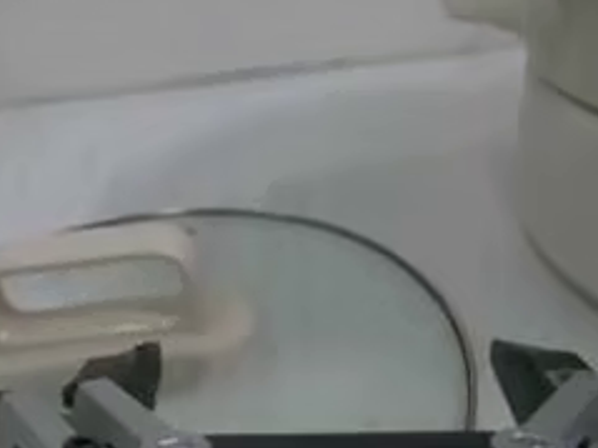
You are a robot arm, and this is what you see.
If you stretched a string from the white handle near (x=91, y=296) straight to the spot at (x=128, y=176), how long would it be? No need to be exact.
0.19 meters
How much distance separates the camera from the white handle near (x=91, y=296)? No need to be exact.
0.35 meters
How far is the spot at (x=384, y=73) from me, looking through this camera? No need to be exact.
0.63 meters
distance the spot at (x=166, y=96) and the spot at (x=384, y=73)
No need to be exact.
0.17 meters
distance from camera to the spot at (x=569, y=311)? No need to be exact.
0.35 meters
Between the spot at (x=1, y=48) and the spot at (x=551, y=118), what's the distance? No need to be exact.
0.48 meters
